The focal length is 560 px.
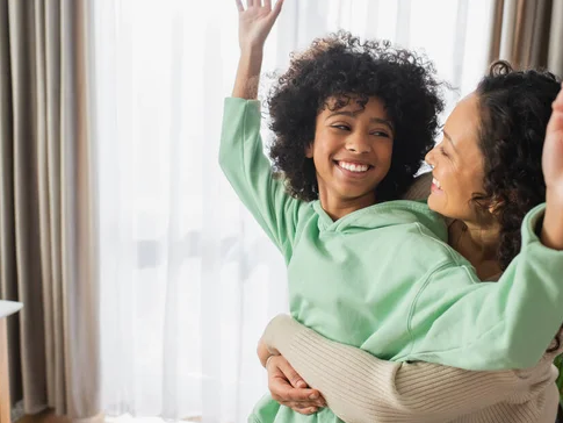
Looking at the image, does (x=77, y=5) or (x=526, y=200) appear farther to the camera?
(x=77, y=5)

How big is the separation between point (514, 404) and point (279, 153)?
671 millimetres

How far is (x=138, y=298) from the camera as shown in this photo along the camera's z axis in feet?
8.43

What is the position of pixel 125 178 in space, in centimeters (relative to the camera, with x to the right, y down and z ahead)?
(-68, -14, 247)

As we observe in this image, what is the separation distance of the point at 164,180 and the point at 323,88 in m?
1.46

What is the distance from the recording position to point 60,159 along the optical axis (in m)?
2.37

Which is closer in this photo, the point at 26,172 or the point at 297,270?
the point at 297,270

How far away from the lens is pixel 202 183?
236cm

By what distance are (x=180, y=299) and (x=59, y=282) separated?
0.53 metres

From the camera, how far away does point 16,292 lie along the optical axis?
8.44 feet

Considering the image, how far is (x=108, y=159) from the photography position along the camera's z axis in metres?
2.46

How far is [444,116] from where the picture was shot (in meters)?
1.98

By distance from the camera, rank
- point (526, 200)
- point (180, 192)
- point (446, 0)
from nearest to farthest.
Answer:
point (526, 200) < point (446, 0) < point (180, 192)

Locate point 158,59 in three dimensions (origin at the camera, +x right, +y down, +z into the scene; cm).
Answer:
(-50, -62, 232)

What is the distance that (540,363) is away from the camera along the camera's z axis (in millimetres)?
820

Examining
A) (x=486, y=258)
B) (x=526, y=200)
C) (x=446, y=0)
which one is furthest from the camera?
(x=446, y=0)

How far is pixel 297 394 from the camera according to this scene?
967mm

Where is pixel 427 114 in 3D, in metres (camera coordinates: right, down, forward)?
(0.29, -0.19, 1.11)

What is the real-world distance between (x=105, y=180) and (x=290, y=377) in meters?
1.72

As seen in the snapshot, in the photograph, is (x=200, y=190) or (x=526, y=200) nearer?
(x=526, y=200)

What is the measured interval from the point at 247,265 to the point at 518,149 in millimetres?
1705

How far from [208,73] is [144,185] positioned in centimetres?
57

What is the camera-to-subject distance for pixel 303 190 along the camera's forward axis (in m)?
1.21
